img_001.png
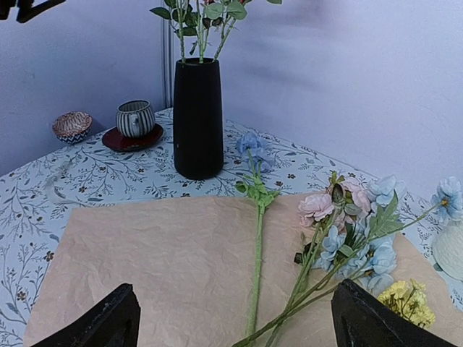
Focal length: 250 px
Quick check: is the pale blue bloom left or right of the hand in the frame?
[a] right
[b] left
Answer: a
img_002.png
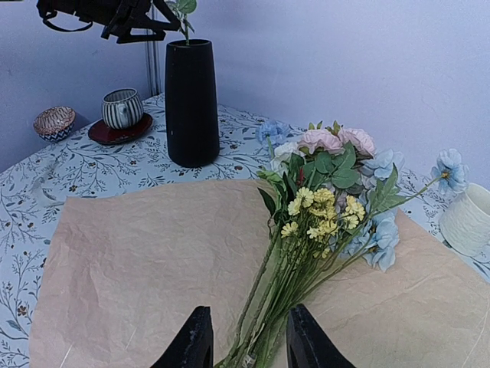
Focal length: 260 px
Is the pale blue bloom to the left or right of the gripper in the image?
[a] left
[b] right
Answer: b
